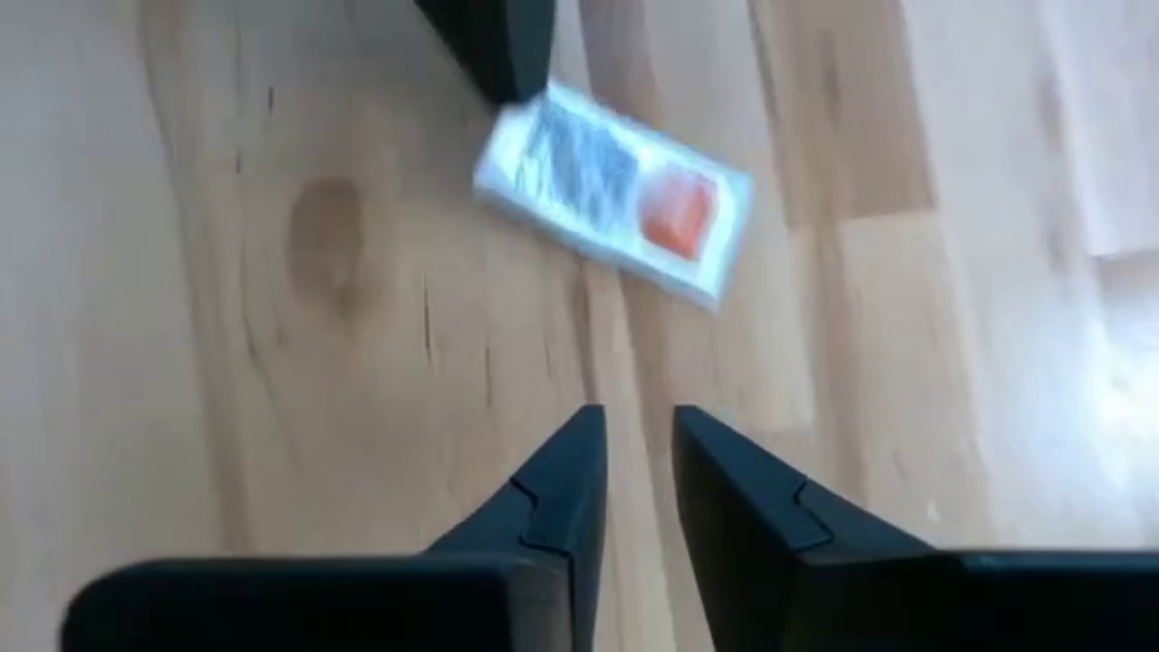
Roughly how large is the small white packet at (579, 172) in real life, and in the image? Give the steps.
Actual span: about 6.4 cm
Edges: (494, 130), (736, 250)
Span in the image = sqrt((736 - 494)^2 + (250 - 130)^2) = 270 px
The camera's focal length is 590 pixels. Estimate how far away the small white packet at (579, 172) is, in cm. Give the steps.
Distance from the camera = focal length * actual span / span in the image = 590 * 6.4 / 270 = 14.0 cm
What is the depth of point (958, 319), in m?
0.153
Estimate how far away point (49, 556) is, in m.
0.120
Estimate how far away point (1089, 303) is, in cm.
15.9
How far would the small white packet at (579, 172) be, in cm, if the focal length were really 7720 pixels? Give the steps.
Distance from the camera = focal length * actual span / span in the image = 7720 * 6.4 / 270 = 183.0 cm
